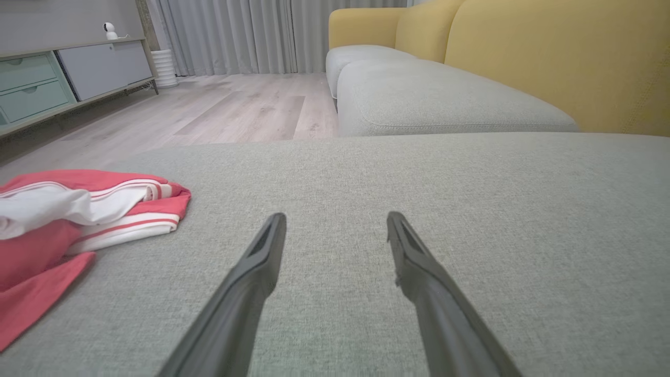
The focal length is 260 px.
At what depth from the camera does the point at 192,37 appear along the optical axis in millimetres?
3092

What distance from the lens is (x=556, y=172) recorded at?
0.895 feet

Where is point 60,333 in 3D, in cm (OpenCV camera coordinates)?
(-16.9, 8.3, 14.7)

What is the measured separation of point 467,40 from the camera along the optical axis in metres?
1.20

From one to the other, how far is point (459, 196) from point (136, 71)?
2.88 meters

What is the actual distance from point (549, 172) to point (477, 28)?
1.20 meters

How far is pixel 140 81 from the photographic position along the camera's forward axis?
85.88 inches

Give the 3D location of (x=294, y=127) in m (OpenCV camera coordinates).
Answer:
(-0.247, -0.442, 1.558)

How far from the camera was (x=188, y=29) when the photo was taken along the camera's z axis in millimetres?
3037

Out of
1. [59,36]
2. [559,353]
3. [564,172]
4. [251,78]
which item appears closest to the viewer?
[559,353]

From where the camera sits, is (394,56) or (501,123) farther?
(394,56)

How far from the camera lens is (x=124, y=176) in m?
0.26

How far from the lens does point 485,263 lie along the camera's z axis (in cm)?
17.8

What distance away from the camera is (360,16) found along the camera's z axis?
7.793ft

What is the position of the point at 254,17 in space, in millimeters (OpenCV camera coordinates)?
(-969, -2186, 2999)

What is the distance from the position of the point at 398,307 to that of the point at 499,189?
0.17 meters

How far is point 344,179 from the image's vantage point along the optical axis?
273 mm

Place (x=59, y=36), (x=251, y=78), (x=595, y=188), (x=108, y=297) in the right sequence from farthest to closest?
1. (x=251, y=78)
2. (x=59, y=36)
3. (x=595, y=188)
4. (x=108, y=297)

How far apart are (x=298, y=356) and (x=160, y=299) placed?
0.10 m

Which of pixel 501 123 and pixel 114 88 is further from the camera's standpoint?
pixel 114 88

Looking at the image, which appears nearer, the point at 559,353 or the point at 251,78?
the point at 559,353

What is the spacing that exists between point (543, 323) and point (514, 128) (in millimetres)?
577

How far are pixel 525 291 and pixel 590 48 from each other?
2.706 feet
